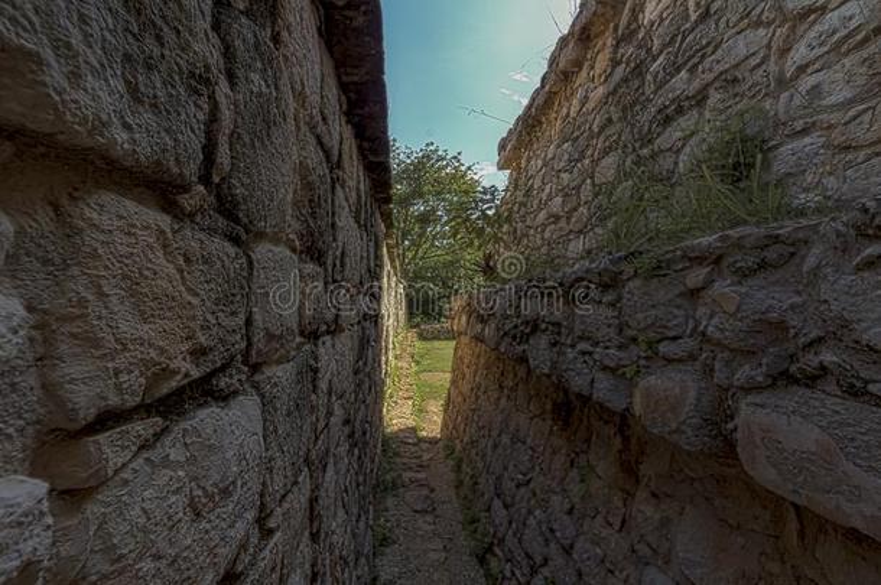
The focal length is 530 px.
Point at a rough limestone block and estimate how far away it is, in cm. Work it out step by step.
Pixel: (123, 304)
Endpoints: (7, 260), (244, 344)
Apparent span = sqrt((244 - 7)^2 + (344 - 260)^2) = 251 px
Real span: about 37.0 cm
Depth = focal length * real span / apparent span = 530 * 37.0 / 251 = 78.1 cm
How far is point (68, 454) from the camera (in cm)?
73.4
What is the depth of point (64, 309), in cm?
72.8
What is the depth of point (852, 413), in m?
1.14
